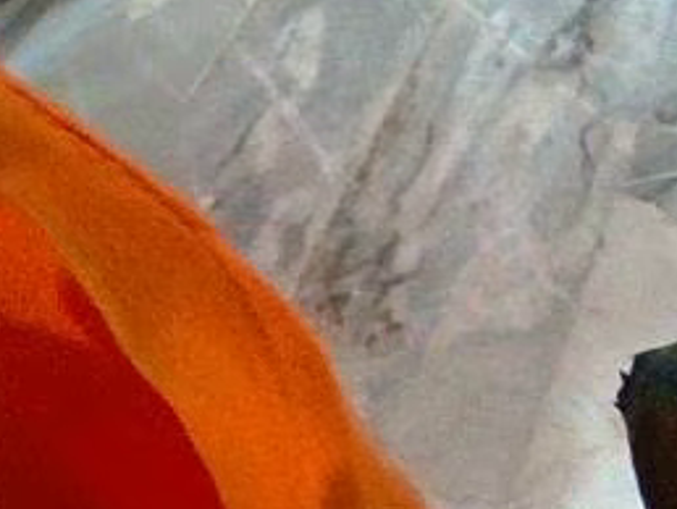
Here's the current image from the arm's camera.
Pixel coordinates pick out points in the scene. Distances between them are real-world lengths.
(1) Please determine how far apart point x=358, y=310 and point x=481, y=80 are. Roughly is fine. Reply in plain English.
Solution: The segment joining point x=358, y=310 and point x=481, y=80 has a length of 0.4 m.
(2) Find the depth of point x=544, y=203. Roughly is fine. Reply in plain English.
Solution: The depth of point x=544, y=203 is 1.2 m.
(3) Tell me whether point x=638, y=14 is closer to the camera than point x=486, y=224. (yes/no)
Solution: No
